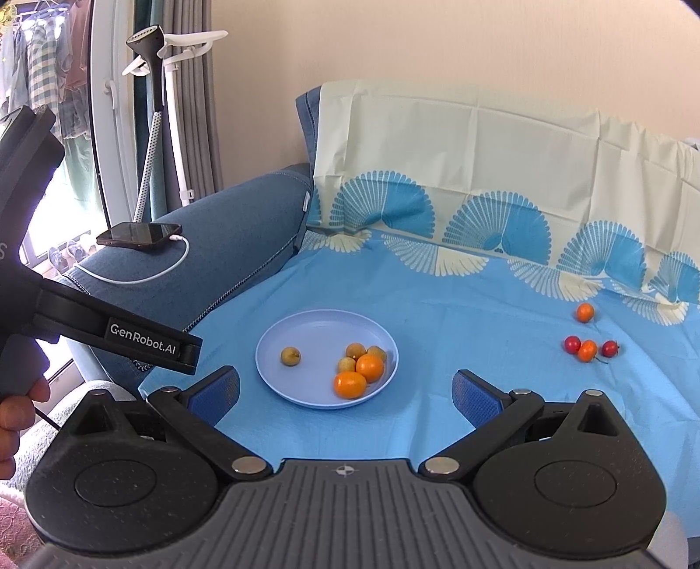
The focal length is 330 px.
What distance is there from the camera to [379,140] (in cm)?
72.7

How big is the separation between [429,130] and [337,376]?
597 mm

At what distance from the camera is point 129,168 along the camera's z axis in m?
0.926

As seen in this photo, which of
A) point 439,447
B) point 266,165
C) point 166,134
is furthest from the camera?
point 266,165

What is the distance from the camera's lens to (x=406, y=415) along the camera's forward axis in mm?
379

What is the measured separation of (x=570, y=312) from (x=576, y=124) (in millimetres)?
450

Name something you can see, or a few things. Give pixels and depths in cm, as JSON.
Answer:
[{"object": "pale blue plate", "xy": [315, 328], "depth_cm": 51.1}, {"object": "garment steamer stand", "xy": [153, 110], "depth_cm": 71.5}, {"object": "lone small orange fruit", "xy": [585, 312], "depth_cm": 50.5}]

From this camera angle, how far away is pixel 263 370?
0.418 meters

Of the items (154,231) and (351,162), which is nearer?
(154,231)

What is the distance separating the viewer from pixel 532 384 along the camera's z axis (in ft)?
1.336

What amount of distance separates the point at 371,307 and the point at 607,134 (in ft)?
2.340

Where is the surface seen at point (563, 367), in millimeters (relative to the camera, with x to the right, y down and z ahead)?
(342, 116, 427)

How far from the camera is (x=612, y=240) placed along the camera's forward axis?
599mm

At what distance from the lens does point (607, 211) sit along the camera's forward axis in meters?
0.589

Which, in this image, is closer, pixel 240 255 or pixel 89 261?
pixel 89 261

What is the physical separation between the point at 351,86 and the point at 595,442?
0.864 m

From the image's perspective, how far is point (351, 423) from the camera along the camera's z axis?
0.370m

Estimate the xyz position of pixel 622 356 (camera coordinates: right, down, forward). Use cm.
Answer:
(49.5, 11.3, 42.4)
